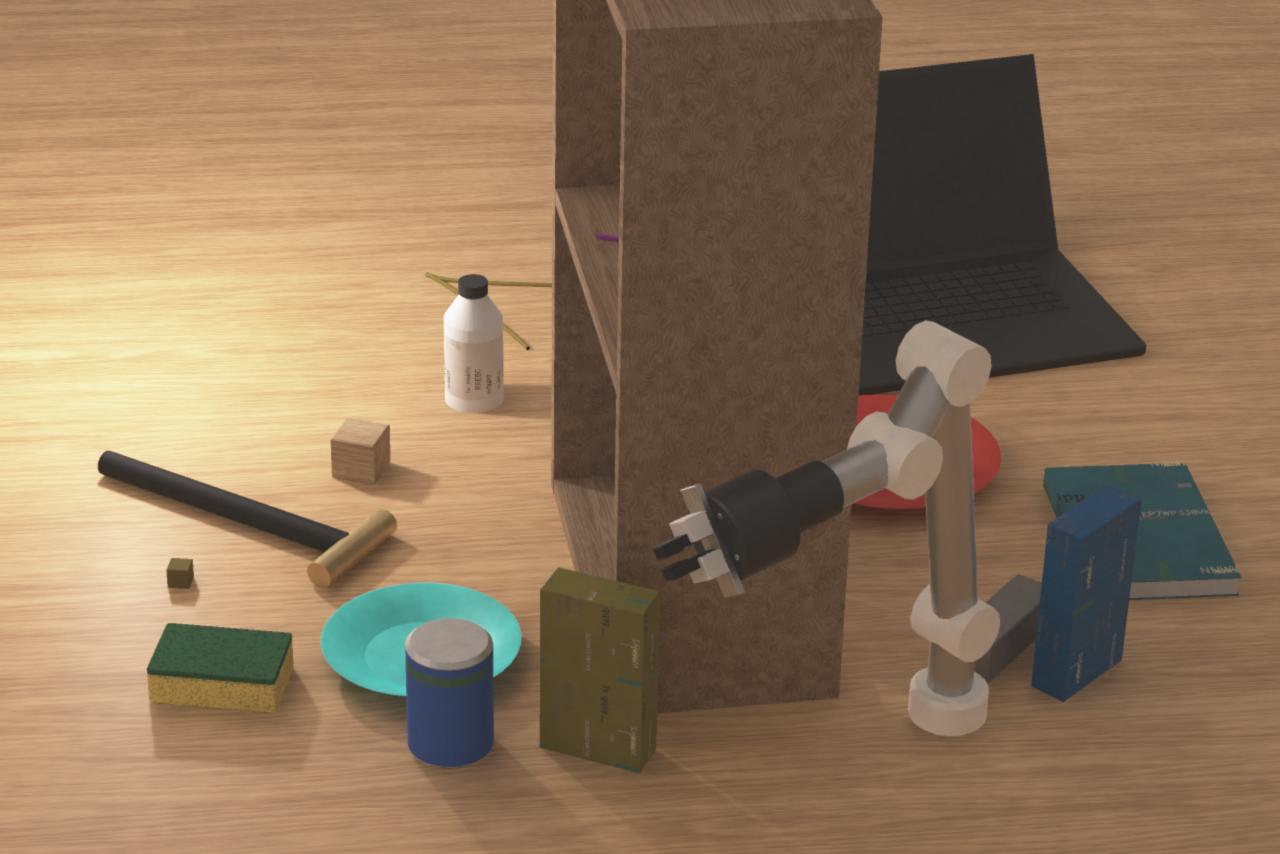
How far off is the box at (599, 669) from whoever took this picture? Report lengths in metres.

2.54 m

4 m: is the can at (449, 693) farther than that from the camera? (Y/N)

N

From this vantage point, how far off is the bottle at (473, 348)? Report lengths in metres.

3.05 m

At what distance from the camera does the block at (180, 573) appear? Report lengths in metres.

2.80 m

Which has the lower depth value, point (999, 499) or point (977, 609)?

point (977, 609)

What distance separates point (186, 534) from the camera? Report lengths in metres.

2.89 m

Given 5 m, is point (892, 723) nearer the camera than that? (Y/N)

Y

